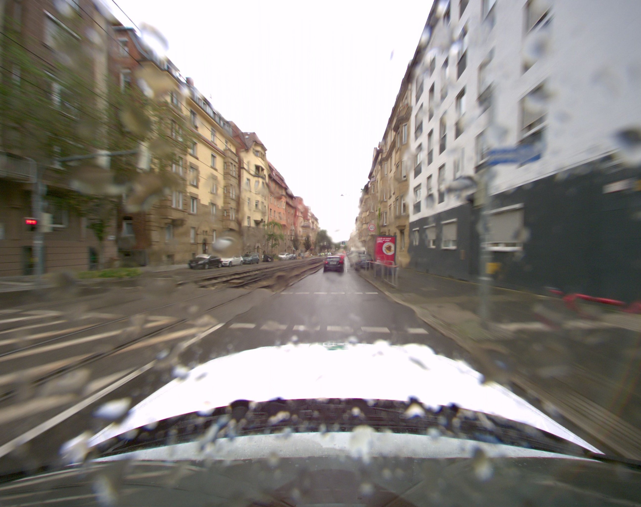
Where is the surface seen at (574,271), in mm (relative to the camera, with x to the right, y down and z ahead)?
(6074, 471, 5832)

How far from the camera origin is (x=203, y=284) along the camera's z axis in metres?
11.3

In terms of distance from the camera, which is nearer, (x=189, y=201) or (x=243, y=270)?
(x=243, y=270)

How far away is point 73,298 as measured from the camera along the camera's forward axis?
7548mm

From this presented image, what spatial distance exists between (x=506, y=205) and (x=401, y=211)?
1467 centimetres

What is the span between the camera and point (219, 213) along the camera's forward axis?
33.1m

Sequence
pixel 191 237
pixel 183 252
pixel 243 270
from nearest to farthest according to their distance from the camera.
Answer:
pixel 243 270 < pixel 183 252 < pixel 191 237

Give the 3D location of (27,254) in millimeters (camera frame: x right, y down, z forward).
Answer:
(-16394, 135, 13227)

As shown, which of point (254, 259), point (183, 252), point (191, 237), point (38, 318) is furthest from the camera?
point (254, 259)

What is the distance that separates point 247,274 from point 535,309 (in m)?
14.8

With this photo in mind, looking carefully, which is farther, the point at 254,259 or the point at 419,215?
the point at 254,259

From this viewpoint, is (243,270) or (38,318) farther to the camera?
(243,270)

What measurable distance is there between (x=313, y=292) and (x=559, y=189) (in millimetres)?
7908

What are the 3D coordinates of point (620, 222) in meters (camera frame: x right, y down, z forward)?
(5.99, -0.59, 4.86)

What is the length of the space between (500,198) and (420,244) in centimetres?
951

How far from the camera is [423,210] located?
57.2ft

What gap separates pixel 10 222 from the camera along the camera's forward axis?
12471 millimetres

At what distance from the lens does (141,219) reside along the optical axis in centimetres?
2153

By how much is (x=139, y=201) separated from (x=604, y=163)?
28.0m

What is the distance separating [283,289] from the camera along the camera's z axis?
416 inches

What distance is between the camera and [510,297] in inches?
261

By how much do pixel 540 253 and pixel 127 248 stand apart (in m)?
28.3

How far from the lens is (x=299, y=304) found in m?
7.12
